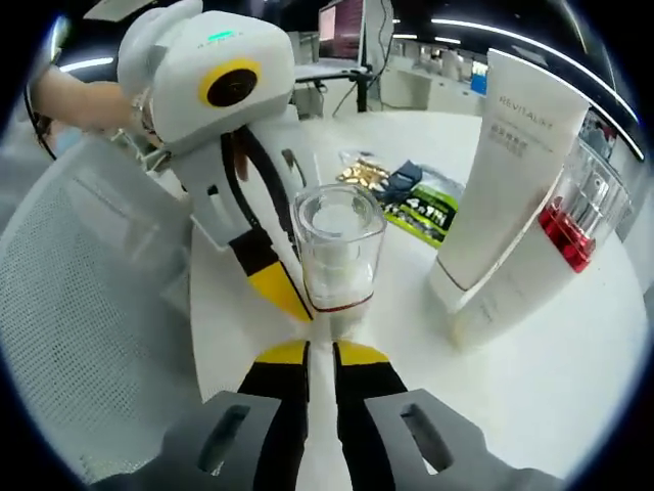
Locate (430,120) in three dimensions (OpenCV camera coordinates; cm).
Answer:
(31.5, -37.2, 50.0)

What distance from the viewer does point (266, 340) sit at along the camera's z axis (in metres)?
0.158

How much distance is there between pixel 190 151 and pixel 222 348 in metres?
0.149

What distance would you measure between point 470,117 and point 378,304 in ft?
2.949

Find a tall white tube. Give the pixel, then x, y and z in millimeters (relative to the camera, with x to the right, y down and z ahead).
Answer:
(500, 175), at (95, -38, 83)

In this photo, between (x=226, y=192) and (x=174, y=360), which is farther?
(x=174, y=360)

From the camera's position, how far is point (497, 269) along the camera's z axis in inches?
3.98

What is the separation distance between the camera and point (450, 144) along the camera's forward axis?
0.383m

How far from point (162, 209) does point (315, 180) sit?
22.8 cm

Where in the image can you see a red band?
(552,235)

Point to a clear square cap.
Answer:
(335, 246)

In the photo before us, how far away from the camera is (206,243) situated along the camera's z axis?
0.230 meters

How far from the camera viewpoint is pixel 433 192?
0.262 meters

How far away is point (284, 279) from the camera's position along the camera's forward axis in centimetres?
12.3

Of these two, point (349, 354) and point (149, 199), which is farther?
point (149, 199)

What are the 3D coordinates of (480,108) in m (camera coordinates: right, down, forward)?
(1.631, -1.430, 1.452)

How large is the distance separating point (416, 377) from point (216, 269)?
0.689 ft

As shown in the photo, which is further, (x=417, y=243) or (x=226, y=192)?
(x=417, y=243)

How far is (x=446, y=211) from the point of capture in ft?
0.778

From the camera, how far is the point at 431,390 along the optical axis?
121 mm
